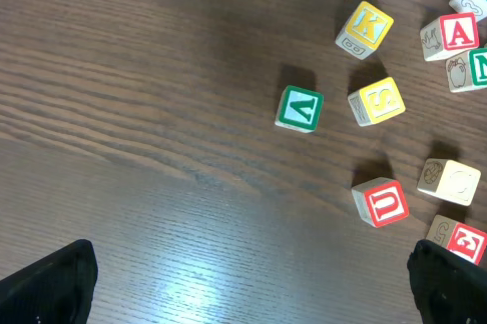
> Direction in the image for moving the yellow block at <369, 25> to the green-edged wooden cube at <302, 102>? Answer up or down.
Down.
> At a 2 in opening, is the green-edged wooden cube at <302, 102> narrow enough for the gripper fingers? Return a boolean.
True
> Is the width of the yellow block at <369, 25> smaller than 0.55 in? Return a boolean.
False
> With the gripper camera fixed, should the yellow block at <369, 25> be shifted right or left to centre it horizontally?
Left.
